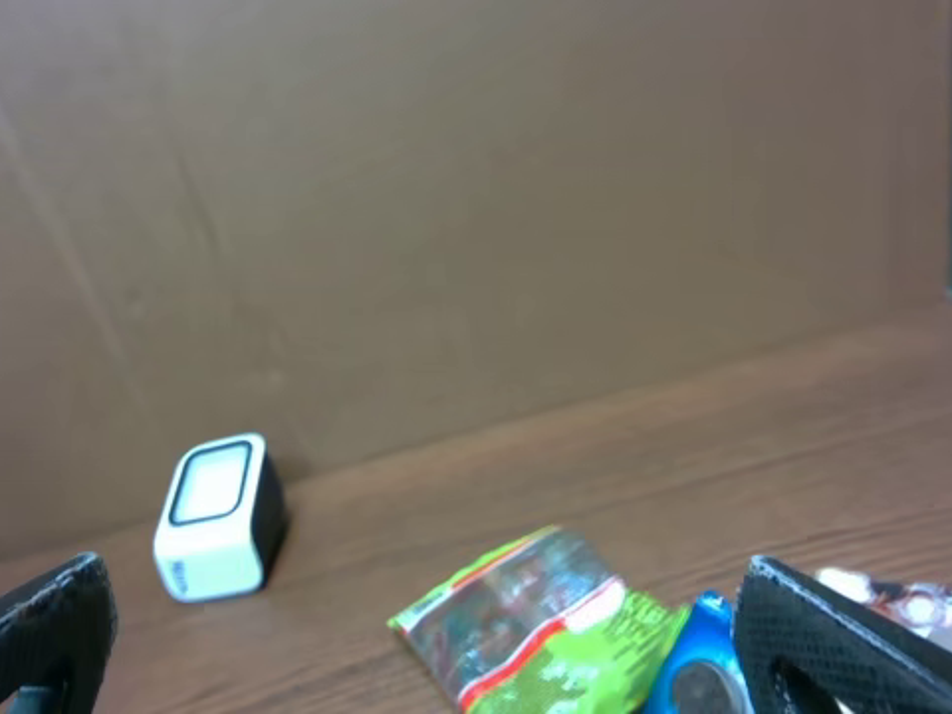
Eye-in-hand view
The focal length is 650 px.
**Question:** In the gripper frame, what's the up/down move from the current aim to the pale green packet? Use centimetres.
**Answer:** 23.6 cm down

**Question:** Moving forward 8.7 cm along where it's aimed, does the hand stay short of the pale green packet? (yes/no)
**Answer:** Yes

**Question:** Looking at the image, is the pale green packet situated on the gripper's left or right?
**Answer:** Right

